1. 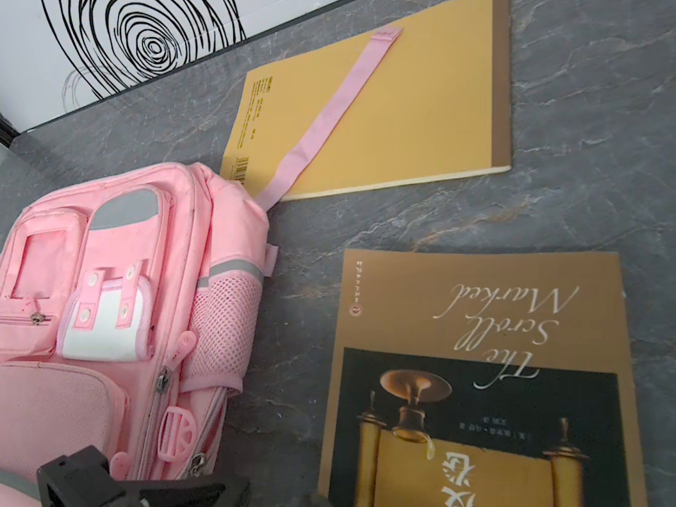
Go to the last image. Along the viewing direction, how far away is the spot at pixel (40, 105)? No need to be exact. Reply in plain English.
The spot at pixel (40, 105) sits about 716 millimeters away.
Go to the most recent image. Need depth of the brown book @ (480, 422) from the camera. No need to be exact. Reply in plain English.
Approximately 259 millimeters.
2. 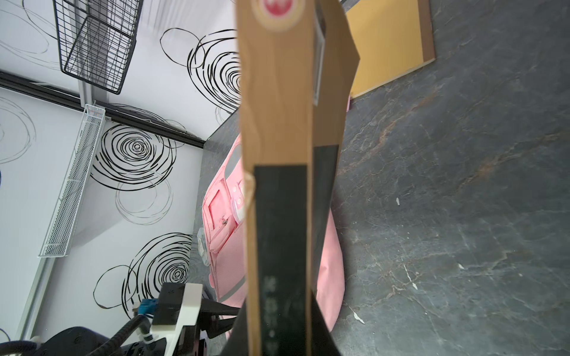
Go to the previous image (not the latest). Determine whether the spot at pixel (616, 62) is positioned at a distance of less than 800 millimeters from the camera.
Yes.
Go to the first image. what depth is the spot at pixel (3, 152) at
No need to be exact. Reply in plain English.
758 millimeters.
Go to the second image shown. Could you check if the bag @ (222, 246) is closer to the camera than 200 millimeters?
No.
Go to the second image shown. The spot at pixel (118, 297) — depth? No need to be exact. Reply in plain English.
668 millimeters.
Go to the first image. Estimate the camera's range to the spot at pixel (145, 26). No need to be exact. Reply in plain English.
Approximately 583 millimeters.
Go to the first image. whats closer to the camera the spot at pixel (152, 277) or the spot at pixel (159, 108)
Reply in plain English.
The spot at pixel (152, 277) is the nearer one.
